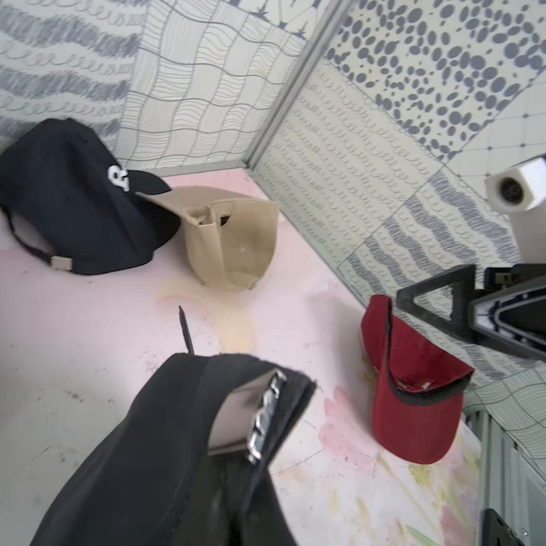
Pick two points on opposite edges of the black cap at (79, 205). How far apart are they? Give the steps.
Real span ≈ 16.6 cm
Edge pixels: (42, 259), (114, 157)
Span in pixels = √((114 − 42)² + (259 − 157)²) = 125 px
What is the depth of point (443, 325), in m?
0.271
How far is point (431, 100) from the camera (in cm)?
54.8
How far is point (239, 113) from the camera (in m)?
0.653
